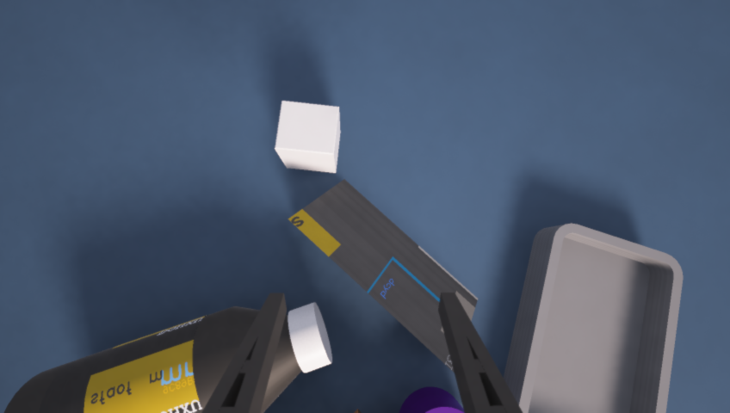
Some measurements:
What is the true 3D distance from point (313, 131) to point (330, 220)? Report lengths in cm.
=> 4.9
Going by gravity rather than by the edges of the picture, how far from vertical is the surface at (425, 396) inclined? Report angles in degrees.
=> 0
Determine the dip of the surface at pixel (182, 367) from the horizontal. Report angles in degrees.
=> 20
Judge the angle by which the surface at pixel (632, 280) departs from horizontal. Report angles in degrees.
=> 0
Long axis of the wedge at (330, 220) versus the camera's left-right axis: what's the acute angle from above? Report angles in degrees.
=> 42
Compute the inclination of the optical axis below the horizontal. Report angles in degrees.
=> 79
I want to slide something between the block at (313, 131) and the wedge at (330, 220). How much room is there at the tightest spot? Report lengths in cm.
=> 0.6
